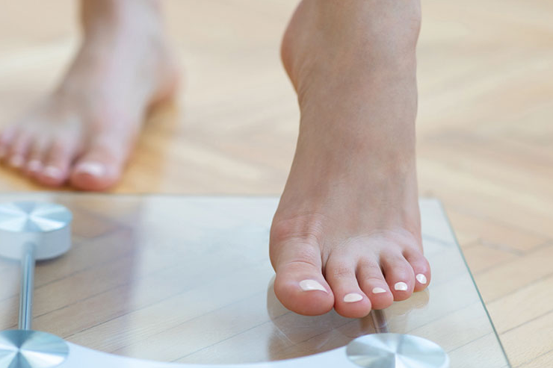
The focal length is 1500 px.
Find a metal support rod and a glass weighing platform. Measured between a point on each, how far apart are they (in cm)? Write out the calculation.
Metal support rod: pixel (26, 287), depth ≈ 82.0 cm
Glass weighing platform: pixel (180, 331), depth ≈ 79.2 cm
Gap across the image ≈ 8.7 cm
Depth gap = 82.0 − 79.2 = 2.8 cm
Total distance = √(gap across the image² + depth gap²) = √(8.7² + 2.8²) = 9.1 cm
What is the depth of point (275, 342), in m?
0.780
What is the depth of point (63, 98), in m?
1.105
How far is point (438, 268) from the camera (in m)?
0.855
